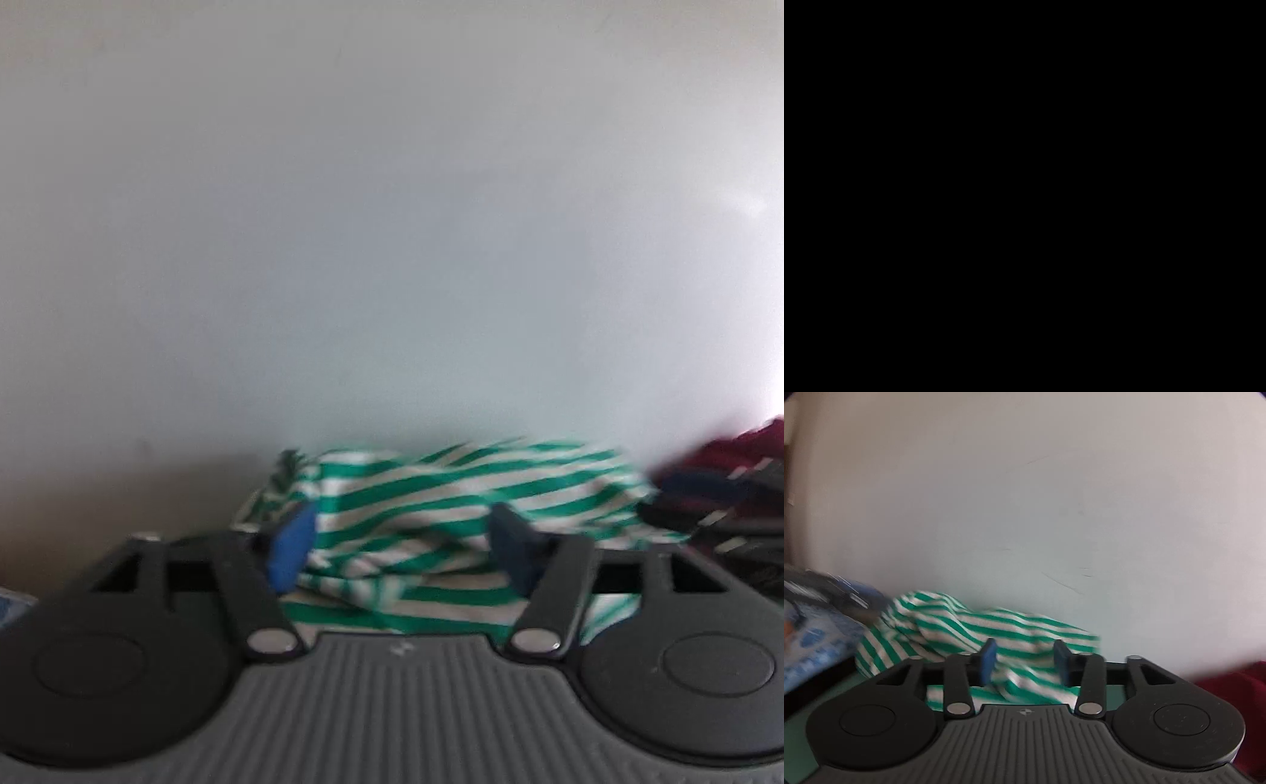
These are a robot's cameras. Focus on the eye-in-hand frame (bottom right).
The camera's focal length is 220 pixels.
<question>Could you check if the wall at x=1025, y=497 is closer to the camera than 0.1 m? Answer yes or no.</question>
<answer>no</answer>
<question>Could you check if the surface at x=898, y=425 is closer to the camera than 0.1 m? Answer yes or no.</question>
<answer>no</answer>
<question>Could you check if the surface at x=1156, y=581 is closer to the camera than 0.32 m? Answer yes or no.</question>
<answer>yes</answer>
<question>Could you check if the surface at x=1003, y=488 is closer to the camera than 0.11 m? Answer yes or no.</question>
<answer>no</answer>
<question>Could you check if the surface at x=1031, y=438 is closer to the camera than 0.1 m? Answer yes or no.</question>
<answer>no</answer>
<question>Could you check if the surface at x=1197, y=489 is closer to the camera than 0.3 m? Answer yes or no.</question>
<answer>yes</answer>
